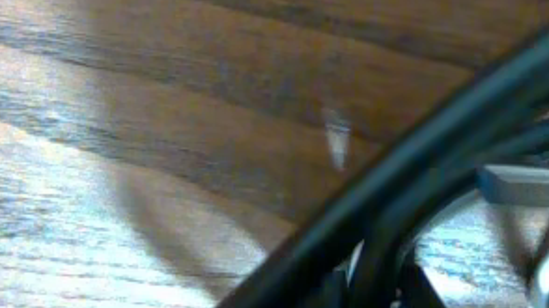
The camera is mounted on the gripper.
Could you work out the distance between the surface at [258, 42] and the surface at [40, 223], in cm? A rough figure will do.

about 5 cm

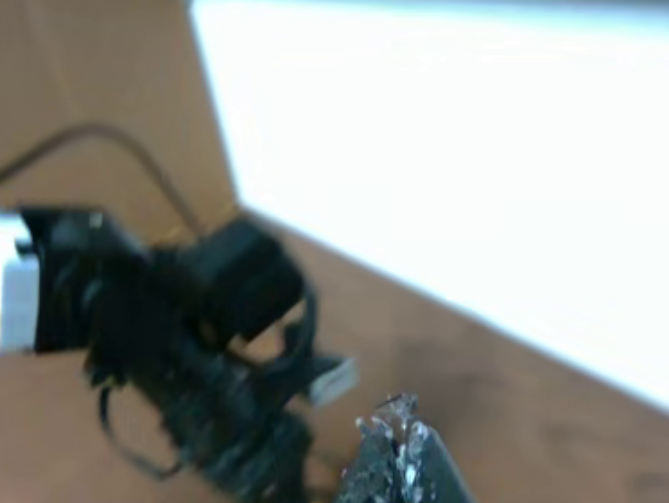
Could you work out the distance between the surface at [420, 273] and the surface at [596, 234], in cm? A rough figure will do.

about 28 cm

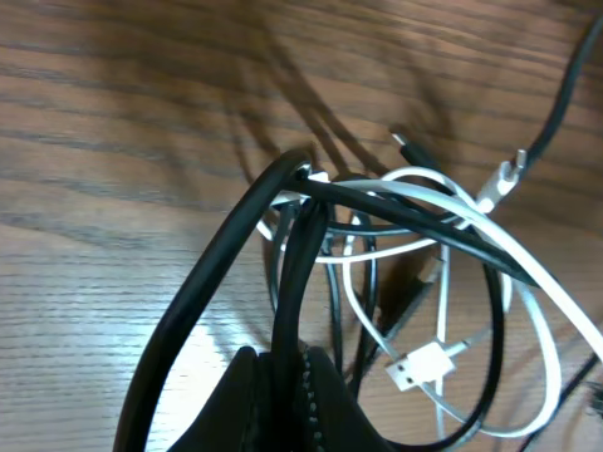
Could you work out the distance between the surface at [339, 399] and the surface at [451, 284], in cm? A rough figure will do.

about 16 cm

